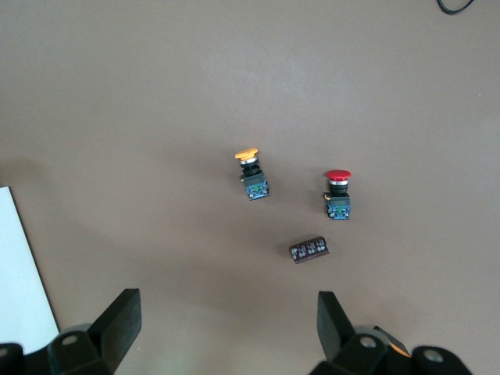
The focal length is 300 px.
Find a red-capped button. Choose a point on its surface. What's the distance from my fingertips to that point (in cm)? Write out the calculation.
Where the fingertips would meet: at (231, 298), depth ~ 16.4 cm
Red-capped button: at (337, 175), depth ~ 48.7 cm
Forward = object depth - fingertip depth = 48.7 - 16.4 = 32.3 cm
Right of the fingertips ~ 14.9 cm
Down from the fingertips ~ -8.1 cm
Distance = sqrt(forward**2 + right**2 + down**2) = sqrt(32.3**2 + 14.9**2 + (-8.1)**2) = 36.5 cm
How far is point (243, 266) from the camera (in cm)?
55.5
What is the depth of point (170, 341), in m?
0.599
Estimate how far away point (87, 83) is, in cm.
50.1
